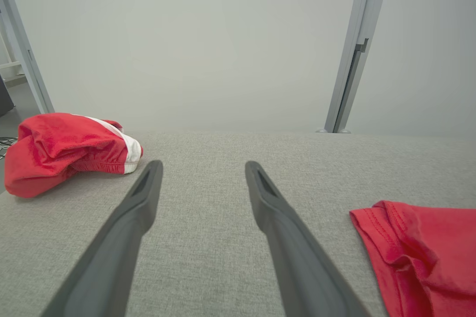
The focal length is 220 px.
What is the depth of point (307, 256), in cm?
6.2
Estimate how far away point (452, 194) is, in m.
0.231
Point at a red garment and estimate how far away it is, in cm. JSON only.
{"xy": [68, 143], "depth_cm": 24.9}
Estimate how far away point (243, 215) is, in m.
0.225
